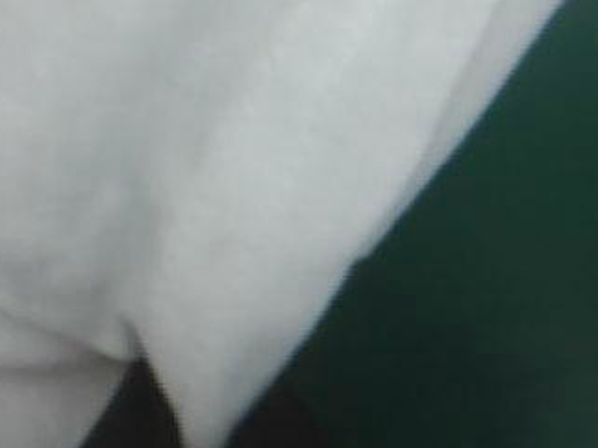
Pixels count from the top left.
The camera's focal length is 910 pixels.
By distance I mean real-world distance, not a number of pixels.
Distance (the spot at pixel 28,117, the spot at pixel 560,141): 5.8 cm
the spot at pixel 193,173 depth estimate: 9.9 cm
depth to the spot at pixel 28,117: 9.8 cm
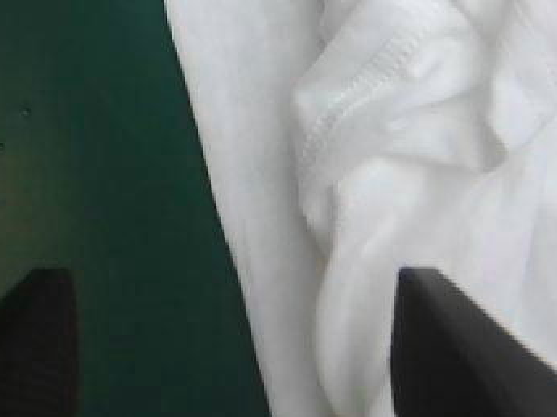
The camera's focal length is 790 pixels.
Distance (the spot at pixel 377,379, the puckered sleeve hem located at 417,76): 8.1 cm
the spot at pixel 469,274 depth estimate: 21.4 cm
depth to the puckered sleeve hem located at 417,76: 20.1 cm
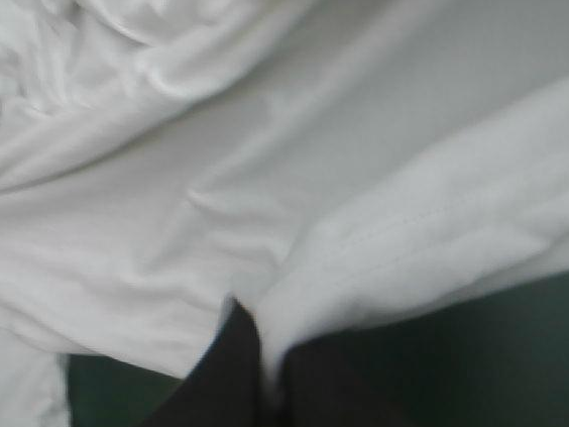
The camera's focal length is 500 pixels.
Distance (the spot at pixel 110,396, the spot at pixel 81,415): 2.7 cm
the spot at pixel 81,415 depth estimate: 31.4 cm
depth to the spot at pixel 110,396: 30.6 cm
